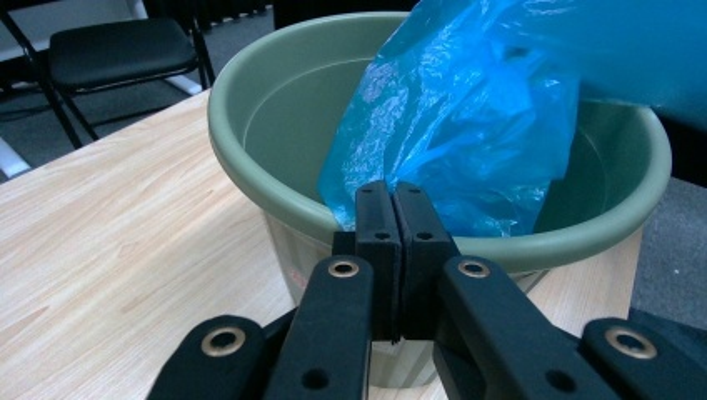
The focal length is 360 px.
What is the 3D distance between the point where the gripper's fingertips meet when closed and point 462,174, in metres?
0.041

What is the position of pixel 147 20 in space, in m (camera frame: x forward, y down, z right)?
(1.213, -0.607, -0.696)

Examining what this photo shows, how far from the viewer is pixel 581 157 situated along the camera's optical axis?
207 mm

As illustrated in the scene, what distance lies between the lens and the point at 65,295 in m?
0.310

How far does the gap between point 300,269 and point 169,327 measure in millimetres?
189

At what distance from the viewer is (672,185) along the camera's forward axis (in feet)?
4.416

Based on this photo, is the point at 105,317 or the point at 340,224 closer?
the point at 340,224

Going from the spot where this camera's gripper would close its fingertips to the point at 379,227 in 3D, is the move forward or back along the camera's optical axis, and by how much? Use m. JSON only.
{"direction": "back", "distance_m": 0.030}

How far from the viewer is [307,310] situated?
0.198ft

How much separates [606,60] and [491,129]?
0.079m

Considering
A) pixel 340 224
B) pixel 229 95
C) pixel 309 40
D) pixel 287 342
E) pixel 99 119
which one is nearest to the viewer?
pixel 287 342

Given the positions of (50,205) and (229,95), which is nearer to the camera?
(229,95)

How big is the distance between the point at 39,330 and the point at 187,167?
21.2 centimetres

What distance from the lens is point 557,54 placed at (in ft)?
0.550

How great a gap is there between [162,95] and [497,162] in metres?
1.850

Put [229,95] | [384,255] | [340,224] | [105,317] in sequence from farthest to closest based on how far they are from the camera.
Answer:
[105,317] > [229,95] > [340,224] > [384,255]

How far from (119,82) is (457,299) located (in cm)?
119.0

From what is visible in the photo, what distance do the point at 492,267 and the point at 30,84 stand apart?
7.704 ft

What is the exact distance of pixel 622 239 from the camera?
125 mm

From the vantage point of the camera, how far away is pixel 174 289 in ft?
1.041

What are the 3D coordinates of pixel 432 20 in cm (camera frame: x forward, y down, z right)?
(17.0, -8.5, 3.7)

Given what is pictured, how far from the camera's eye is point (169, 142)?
0.467m

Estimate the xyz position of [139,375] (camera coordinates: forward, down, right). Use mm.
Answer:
(266, 130, -159)

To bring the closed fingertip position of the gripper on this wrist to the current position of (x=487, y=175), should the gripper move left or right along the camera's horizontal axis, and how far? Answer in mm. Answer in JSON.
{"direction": "right", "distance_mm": 41}

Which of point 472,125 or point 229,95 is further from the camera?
point 229,95

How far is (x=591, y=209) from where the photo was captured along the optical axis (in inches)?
7.06

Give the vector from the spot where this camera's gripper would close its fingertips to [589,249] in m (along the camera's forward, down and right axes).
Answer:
(0.005, 0.009, 0.068)
